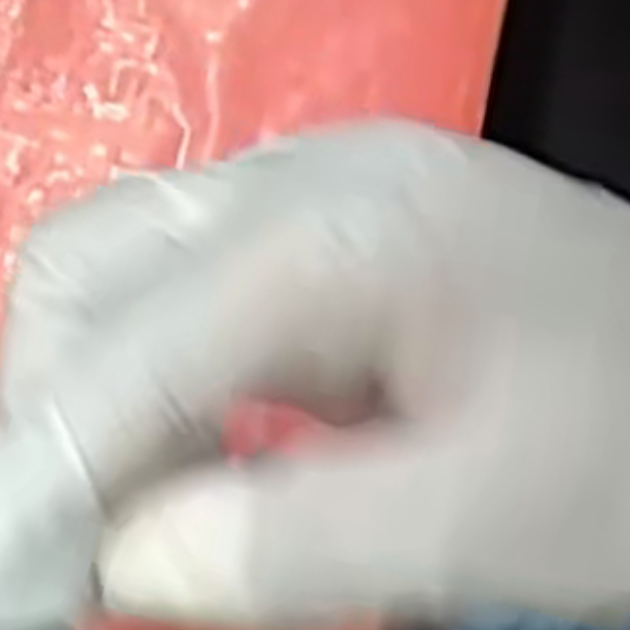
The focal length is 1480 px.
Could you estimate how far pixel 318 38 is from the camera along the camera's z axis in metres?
0.33

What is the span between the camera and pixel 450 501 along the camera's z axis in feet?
0.57

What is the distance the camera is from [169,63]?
1.073ft

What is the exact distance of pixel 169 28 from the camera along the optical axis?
33.0 centimetres

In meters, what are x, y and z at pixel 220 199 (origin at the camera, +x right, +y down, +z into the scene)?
(-0.012, -0.015, 0.197)

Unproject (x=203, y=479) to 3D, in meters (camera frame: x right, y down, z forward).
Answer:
(-0.014, 0.020, 0.179)

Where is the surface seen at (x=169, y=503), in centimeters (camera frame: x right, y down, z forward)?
(-1.8, 2.3, 17.8)

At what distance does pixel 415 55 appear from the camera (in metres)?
0.33

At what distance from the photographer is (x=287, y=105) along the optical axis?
32.7 cm

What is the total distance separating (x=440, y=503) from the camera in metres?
0.17

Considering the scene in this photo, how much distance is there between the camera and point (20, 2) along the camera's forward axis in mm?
328

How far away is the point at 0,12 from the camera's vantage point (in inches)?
12.82
